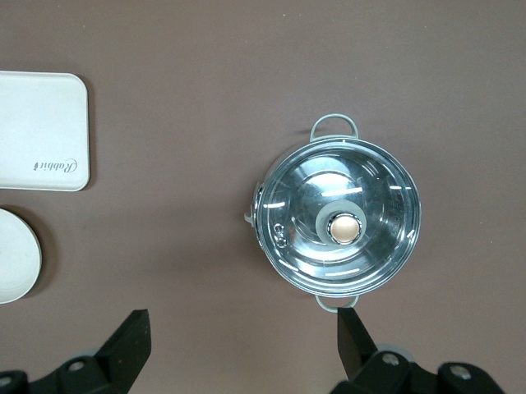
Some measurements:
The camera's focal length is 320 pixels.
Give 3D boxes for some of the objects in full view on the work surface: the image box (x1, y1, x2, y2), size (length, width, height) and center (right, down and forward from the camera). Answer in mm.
pot with glass lid: [245, 114, 421, 312]; [242, 238, 179]; [113, 28, 510] mm

